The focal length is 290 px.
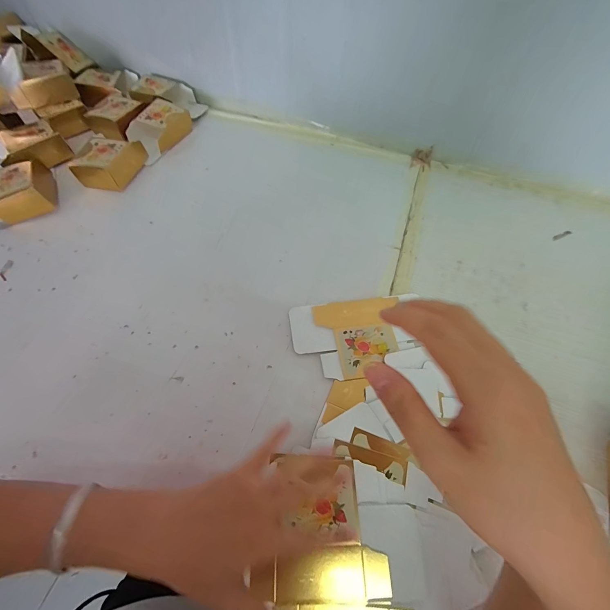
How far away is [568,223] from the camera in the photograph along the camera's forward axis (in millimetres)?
505

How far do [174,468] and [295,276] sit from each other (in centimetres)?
27.9

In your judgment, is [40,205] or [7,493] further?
[40,205]

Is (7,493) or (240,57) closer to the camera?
(7,493)

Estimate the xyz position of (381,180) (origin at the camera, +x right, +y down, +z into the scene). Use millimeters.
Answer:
(143, -231, 539)

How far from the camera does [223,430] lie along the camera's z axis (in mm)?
325

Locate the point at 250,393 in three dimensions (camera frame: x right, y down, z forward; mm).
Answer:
(-66, 107, 346)

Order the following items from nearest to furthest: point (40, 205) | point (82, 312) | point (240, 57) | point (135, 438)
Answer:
point (135, 438)
point (82, 312)
point (40, 205)
point (240, 57)

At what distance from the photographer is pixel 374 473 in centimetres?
29.8

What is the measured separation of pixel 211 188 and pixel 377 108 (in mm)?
364

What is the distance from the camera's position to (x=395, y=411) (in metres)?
0.144

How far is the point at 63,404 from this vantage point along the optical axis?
332mm

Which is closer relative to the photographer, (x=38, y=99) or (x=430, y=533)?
(x=430, y=533)

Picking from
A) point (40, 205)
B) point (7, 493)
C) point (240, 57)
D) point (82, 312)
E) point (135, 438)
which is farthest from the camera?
point (240, 57)

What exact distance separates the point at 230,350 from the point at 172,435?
11.2 cm

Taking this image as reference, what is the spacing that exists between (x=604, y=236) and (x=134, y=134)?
2.781ft

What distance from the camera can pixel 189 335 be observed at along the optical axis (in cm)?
38.1

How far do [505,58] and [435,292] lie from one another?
42.3cm

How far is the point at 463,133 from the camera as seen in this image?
553 mm

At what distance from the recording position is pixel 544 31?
45.0 centimetres

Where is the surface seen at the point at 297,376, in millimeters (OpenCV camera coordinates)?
(-10, 88, 357)

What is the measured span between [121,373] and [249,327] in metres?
0.163

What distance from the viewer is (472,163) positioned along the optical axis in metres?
0.563
